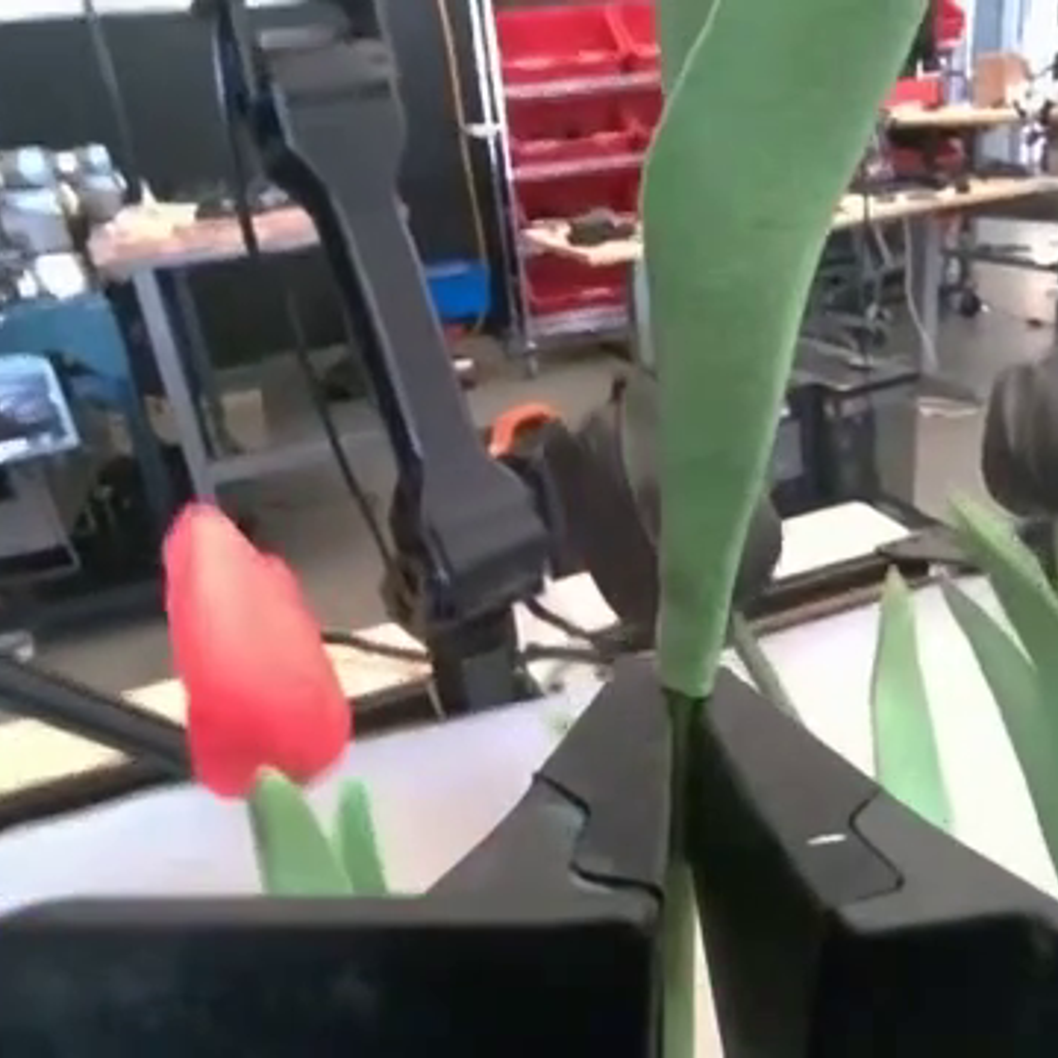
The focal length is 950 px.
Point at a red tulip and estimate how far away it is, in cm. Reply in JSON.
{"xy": [268, 706], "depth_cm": 14.2}
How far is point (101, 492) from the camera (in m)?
2.579
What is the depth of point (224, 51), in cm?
48.0
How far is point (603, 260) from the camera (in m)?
2.800
